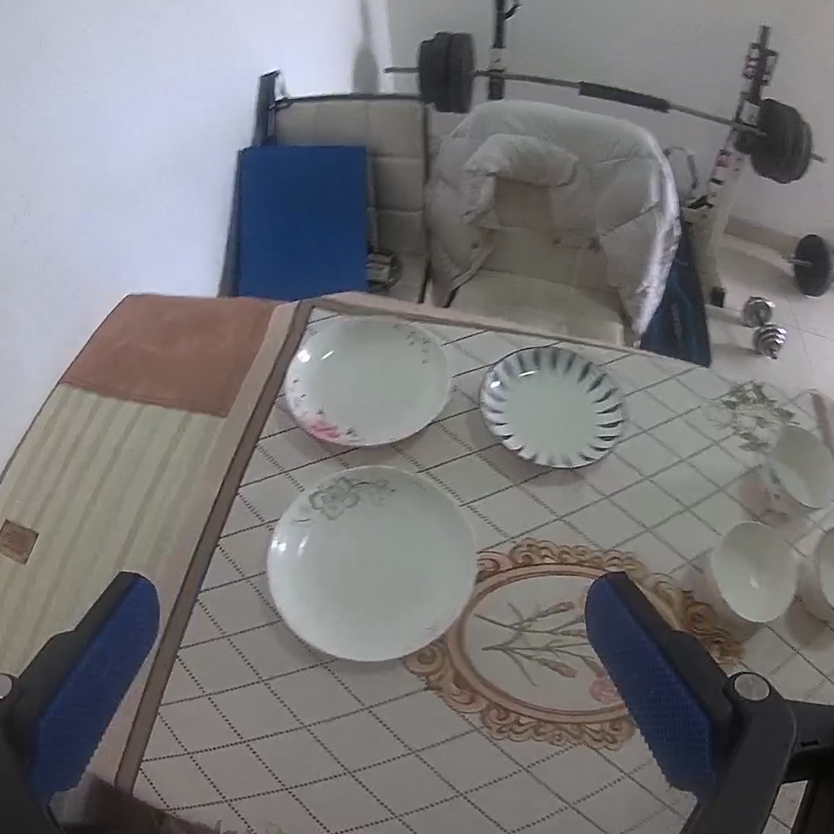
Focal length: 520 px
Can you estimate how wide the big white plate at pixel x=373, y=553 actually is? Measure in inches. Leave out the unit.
8.6

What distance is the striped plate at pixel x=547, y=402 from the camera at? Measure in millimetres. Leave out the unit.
628

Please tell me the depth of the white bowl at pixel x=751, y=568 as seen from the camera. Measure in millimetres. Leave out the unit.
466

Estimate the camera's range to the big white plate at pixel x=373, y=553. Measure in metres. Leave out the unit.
0.536

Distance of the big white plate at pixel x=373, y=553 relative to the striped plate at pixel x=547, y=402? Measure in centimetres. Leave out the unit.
28.7

